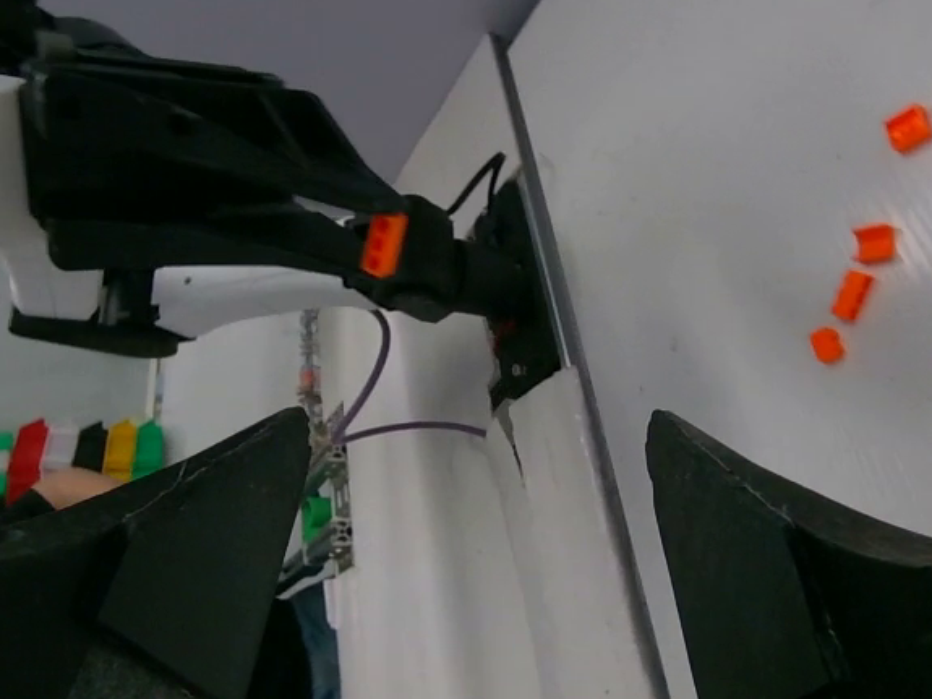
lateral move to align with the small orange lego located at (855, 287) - 179 millimetres to the right
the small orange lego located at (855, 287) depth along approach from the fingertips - 139 millimetres
